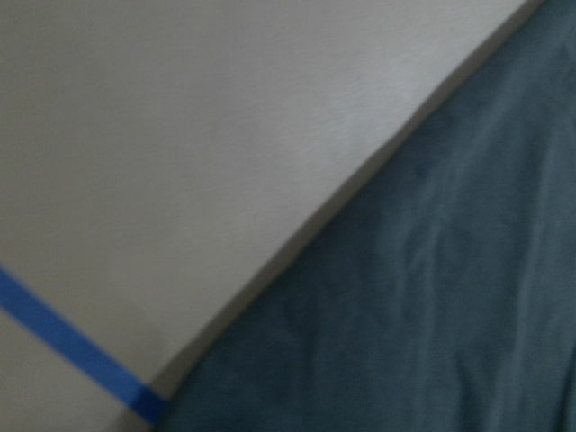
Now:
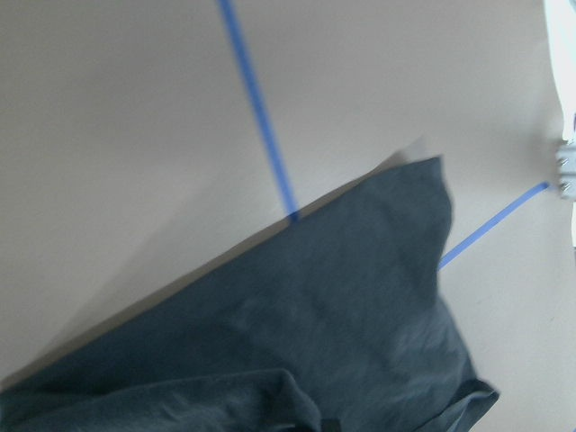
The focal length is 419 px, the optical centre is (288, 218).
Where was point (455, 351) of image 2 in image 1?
out of view
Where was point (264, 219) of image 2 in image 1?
out of view
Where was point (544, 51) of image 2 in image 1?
out of view
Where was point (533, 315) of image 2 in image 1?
out of view
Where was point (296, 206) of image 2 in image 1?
out of view
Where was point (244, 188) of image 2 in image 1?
out of view
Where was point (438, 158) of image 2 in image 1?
out of view
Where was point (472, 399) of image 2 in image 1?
out of view
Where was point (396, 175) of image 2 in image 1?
out of view
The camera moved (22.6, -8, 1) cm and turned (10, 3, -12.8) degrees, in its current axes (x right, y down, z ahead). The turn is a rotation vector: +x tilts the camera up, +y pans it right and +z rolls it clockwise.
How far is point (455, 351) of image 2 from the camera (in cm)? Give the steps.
Same point in image 1: out of view, so can't triangulate
Estimated depth ≈ 44.0 cm
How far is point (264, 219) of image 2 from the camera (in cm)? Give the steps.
Same point in image 1: out of view, so can't triangulate
Estimated depth ≈ 30.7 cm
